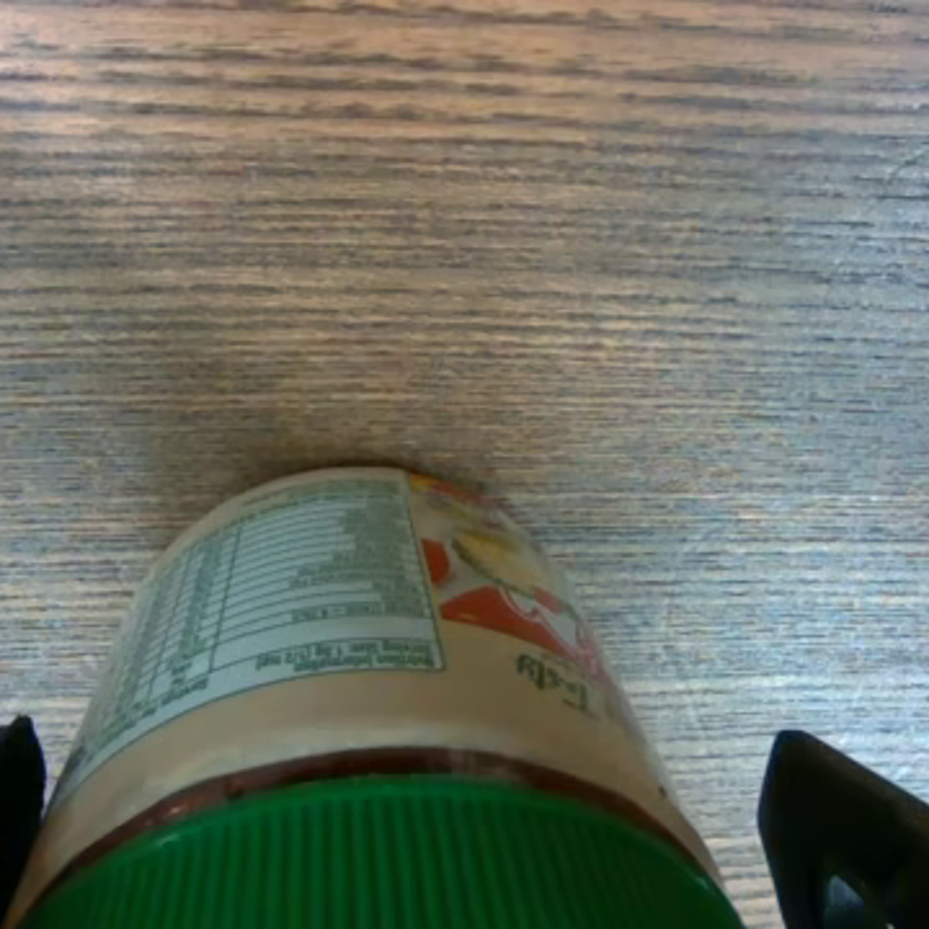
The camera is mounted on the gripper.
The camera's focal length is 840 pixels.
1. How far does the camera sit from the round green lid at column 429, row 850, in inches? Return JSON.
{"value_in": 2}
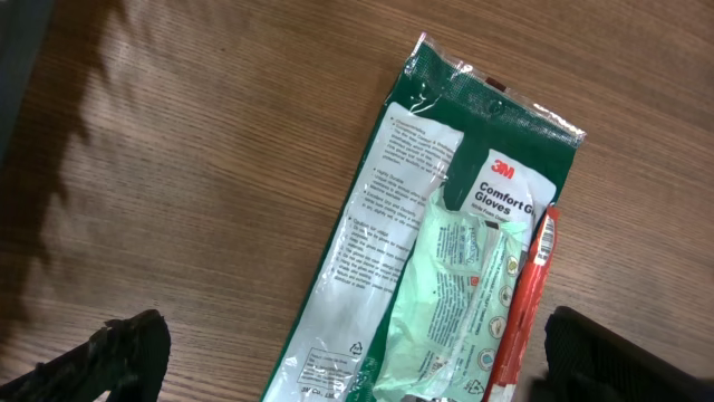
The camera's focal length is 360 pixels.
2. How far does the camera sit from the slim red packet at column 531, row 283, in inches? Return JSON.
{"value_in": 9}
